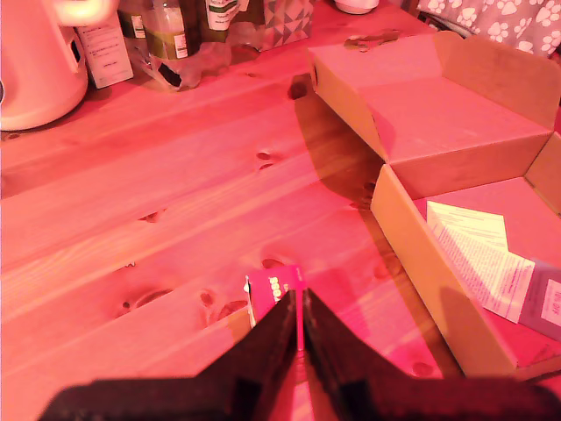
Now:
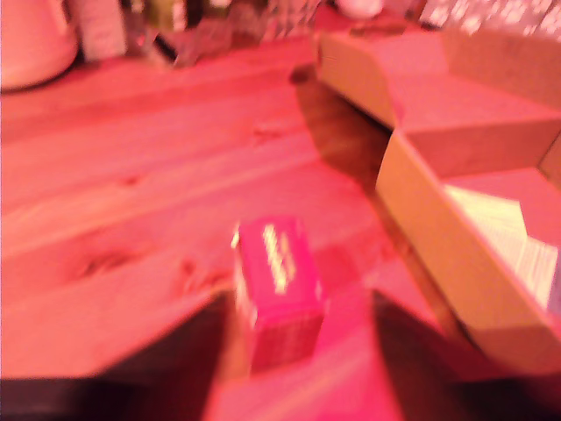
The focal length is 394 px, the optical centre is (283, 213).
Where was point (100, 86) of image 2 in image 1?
[113, 116]
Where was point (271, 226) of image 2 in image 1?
[275, 278]
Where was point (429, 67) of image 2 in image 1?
[423, 72]
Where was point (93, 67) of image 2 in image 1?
[104, 96]
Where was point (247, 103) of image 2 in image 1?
[250, 124]
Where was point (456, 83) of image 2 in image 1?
[448, 92]
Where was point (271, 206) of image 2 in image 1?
[276, 234]
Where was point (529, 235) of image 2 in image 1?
[509, 250]
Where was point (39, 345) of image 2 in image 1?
[93, 377]
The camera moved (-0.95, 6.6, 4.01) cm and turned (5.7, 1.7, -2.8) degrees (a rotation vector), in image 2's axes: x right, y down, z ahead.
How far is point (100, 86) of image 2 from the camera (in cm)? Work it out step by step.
Same point in image 1: (113, 116)
Lens distortion: small
Corrected for the turn = (113, 116) rotated by (-5.7, -1.7, 2.8) degrees = (107, 147)
Parallax in y = 147 - 86 = 61 px
Pixels from centre = 147 - 213 = -66 px
Depth = (focal length * move down - pixels from centre * move ahead) / parallax = (394 * 6.6 - (-66) * 4.01) / 61 = (2600.4 - (-264.66)) / 61 = 2865.06 / 61 = 47.0 cm
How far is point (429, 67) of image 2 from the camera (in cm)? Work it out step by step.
Same point in image 1: (423, 72)
Lens distortion: small
Corrected for the turn = (423, 72) rotated by (-5.7, -1.7, 2.8) degrees = (412, 122)
Parallax in y = 122 - 67 = 55 px
Pixels from centre = 122 - 213 = -91 px
Depth = (focal length * move down - pixels from centre * move ahead) / parallax = (394 * 6.6 - (-91) * 4.01) / 55 = (2600.4 - (-364.91)) / 55 = 2965.31 / 55 = 53.9 cm
